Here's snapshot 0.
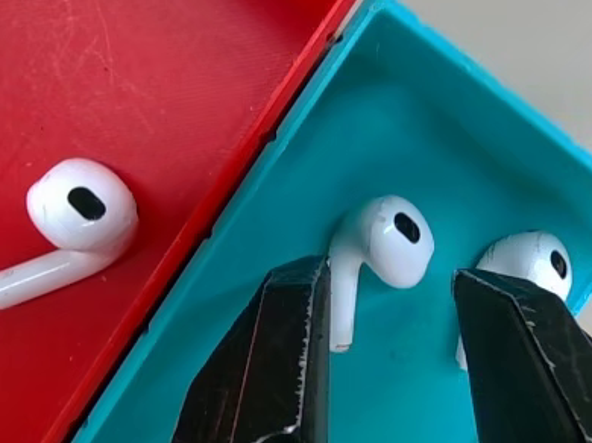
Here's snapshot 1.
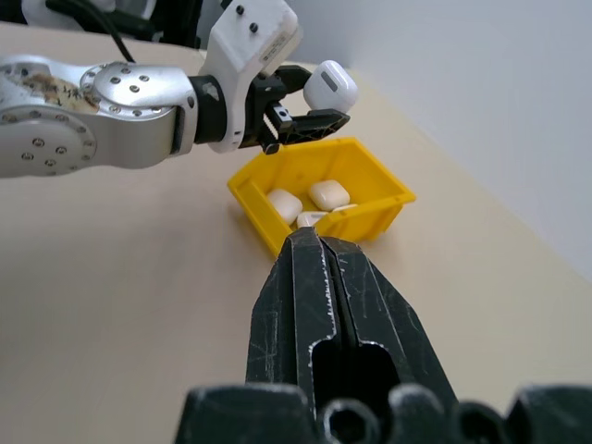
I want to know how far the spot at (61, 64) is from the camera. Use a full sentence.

The scene depth at the spot at (61, 64) is 8.7 in.

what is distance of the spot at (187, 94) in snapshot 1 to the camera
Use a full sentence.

The estimated depth of the spot at (187, 94) in snapshot 1 from the camera is 9.7 in.

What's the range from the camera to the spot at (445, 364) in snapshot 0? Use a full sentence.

The spot at (445, 364) in snapshot 0 appears at a camera distance of 4.8 in.

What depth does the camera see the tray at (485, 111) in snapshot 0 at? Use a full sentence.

The tray at (485, 111) in snapshot 0 sits 3.8 in from the camera.

